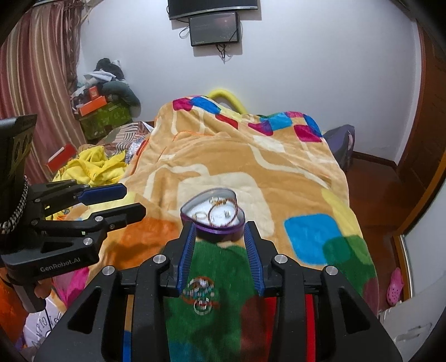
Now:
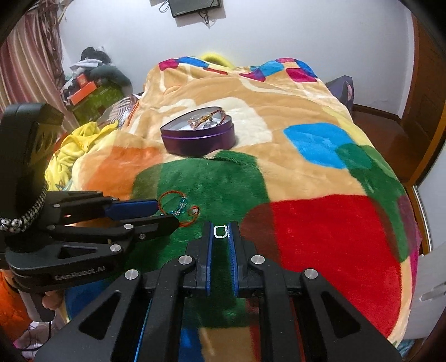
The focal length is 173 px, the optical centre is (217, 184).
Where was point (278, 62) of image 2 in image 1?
[288, 116]
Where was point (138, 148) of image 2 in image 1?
[156, 219]
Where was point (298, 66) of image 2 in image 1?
[306, 123]
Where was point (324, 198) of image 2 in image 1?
hidden
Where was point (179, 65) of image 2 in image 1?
[192, 108]
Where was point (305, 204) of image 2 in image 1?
hidden
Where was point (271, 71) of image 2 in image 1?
[280, 126]
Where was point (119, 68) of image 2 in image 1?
[131, 87]
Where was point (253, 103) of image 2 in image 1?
[262, 182]
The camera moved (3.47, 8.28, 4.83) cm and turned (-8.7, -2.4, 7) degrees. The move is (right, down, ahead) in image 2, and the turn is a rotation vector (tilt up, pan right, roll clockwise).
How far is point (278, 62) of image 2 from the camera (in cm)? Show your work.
Match in image 1: (288, 116)
Lens distortion: too large to triangulate
Estimated depth ~ 57.7 cm
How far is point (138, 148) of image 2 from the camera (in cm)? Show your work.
Match in image 1: (156, 219)
Lens distortion: too large to triangulate
Estimated depth ~ 24.3 cm
